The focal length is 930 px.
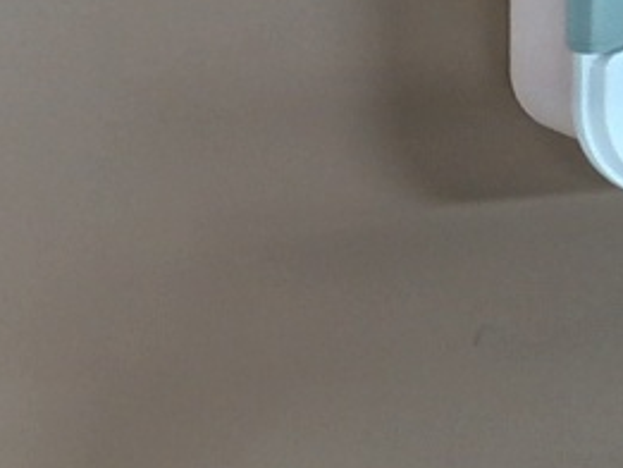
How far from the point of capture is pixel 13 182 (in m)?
0.599

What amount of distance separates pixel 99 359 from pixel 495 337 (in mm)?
296

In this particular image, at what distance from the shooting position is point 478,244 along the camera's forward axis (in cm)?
69.7

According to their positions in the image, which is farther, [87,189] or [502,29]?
[502,29]

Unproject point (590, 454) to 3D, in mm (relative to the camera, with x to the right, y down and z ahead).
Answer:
(216, 173, 767)

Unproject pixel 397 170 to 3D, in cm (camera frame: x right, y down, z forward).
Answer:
(5.8, -4.5, 66.7)

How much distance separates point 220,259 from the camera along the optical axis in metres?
0.649

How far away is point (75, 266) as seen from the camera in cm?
62.3

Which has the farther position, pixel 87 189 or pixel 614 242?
pixel 614 242

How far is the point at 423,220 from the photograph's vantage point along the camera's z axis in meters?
0.682

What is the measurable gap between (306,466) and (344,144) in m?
0.244

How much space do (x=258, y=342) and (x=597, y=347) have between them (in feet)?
0.868

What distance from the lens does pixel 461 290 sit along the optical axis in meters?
0.703

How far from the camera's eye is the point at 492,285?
0.709 meters

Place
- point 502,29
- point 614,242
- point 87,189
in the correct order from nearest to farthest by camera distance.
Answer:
point 87,189
point 502,29
point 614,242

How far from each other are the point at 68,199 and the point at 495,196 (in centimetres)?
30.6

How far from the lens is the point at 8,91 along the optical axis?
0.584 meters

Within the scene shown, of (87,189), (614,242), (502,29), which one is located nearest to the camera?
(87,189)

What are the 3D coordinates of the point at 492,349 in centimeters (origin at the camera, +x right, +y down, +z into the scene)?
(13.3, 8.7, 72.2)

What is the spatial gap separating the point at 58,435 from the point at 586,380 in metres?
0.403

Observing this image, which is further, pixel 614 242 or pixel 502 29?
pixel 614 242

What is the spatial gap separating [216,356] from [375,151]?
7.28 inches

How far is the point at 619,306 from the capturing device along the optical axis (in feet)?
2.427
